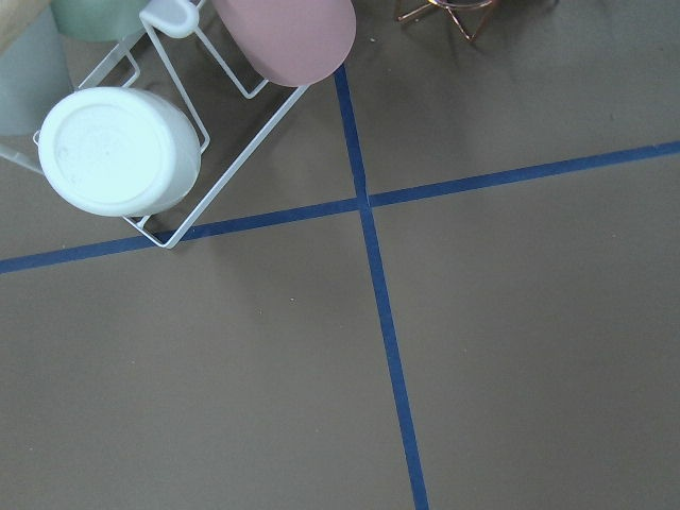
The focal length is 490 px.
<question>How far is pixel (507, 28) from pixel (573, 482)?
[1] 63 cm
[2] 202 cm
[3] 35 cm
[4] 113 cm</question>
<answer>[3]</answer>
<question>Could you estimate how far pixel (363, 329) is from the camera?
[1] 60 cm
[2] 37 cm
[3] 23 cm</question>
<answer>[2]</answer>
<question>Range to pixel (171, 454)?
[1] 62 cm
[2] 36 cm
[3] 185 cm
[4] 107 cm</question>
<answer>[2]</answer>
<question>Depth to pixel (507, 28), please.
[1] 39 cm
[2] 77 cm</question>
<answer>[1]</answer>
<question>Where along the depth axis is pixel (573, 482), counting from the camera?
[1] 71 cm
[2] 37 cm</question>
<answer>[2]</answer>
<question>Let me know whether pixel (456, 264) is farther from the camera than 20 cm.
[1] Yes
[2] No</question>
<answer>[1]</answer>
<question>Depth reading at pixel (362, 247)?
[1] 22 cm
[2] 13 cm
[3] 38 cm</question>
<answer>[3]</answer>
